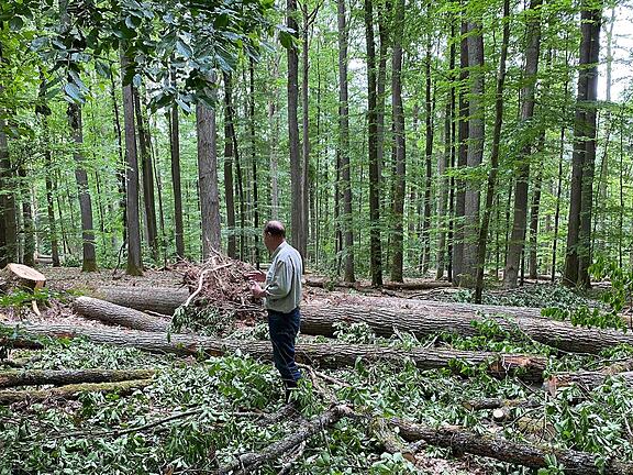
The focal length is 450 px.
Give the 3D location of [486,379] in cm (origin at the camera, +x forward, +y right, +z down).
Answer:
(521, 193, 162)

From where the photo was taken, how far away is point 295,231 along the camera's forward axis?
12.9 meters

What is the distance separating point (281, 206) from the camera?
80.6 feet

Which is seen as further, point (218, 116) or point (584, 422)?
point (218, 116)

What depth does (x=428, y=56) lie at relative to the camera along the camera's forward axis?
51.7 feet

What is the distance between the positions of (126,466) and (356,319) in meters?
4.55

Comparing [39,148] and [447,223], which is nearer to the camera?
[39,148]

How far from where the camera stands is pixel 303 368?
5.34 metres

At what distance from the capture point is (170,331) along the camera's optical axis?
21.8 ft

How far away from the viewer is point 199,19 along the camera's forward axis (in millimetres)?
2275

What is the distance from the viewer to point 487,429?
4173 mm

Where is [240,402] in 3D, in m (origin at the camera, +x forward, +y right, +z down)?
(4.44, -0.77, 1.65)

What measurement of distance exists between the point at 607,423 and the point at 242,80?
59.8 feet

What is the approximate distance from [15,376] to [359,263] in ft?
45.0

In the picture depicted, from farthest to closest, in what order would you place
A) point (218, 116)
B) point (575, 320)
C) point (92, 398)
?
point (218, 116) → point (575, 320) → point (92, 398)

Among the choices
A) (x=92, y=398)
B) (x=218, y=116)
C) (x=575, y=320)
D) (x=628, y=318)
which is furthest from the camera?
(x=218, y=116)

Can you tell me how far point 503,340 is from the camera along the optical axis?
21.8 feet

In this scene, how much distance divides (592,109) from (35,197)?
22618 mm

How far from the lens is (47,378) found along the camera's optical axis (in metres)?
4.62

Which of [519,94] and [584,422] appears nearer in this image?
[584,422]

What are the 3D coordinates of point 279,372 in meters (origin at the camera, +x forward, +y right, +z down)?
(4.81, -0.40, 1.45)

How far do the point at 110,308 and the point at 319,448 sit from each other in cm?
585

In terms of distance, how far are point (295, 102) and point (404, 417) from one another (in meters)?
9.69
